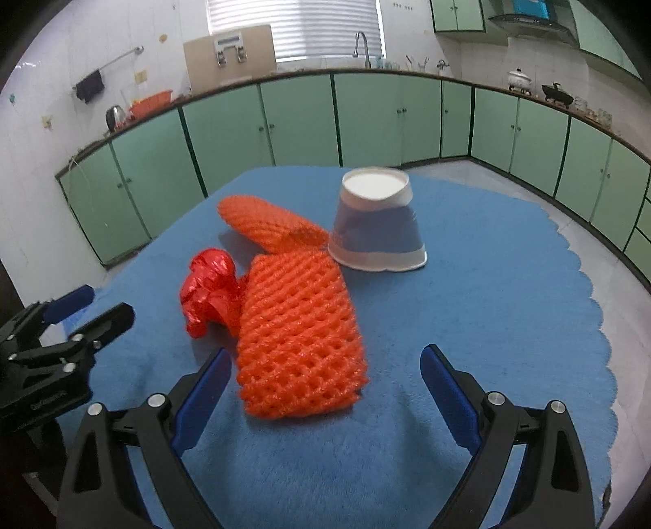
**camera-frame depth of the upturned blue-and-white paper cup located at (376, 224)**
The upturned blue-and-white paper cup located at (376, 224) sits about 168mm away.

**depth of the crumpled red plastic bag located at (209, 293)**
The crumpled red plastic bag located at (209, 293) sits about 156mm away.

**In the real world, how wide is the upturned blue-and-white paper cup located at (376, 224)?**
Looks like 60mm.

